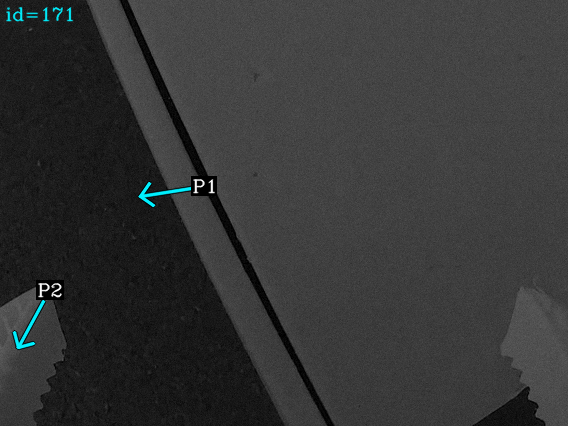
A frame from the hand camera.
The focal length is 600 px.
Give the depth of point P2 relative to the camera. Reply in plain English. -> It's roughly 0.102 metres from the lens.
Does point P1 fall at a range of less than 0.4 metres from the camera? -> yes
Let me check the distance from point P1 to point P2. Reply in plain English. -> 0.097 metres or so.
